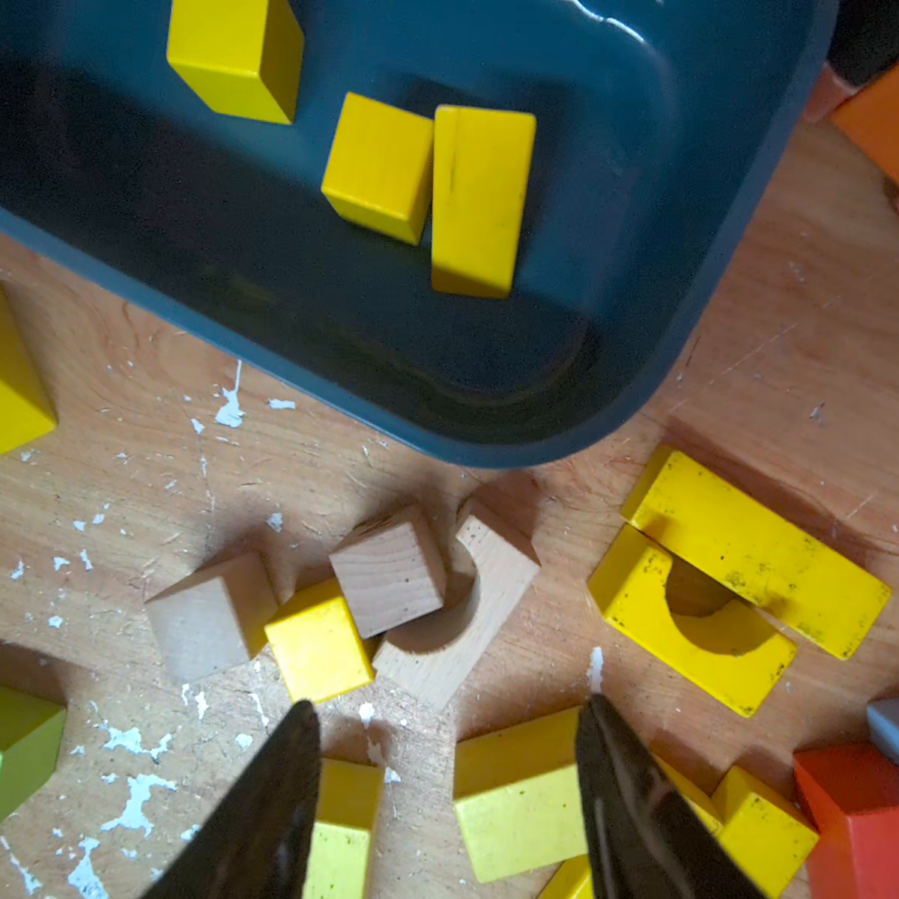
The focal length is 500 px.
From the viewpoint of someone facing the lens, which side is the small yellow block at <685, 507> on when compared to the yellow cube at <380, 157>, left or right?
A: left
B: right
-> A
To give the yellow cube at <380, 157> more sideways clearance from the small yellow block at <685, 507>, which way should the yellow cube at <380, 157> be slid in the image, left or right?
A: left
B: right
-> A
